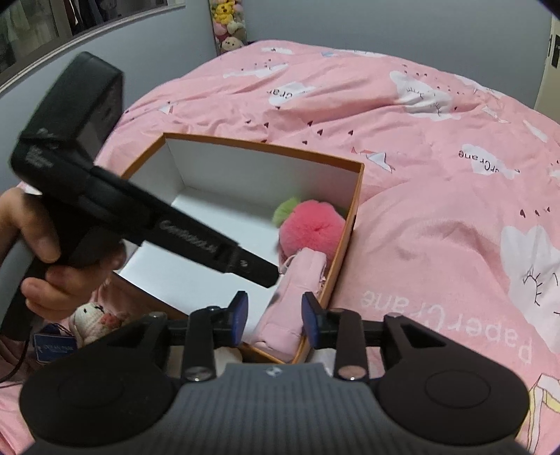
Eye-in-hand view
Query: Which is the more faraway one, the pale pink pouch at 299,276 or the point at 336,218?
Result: the point at 336,218
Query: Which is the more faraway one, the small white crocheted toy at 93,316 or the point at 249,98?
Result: the point at 249,98
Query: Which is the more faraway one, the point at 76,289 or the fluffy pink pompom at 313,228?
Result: the fluffy pink pompom at 313,228
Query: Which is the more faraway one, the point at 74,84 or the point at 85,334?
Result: the point at 85,334
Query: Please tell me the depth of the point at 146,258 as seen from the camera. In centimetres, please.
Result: approx. 36.2 cm
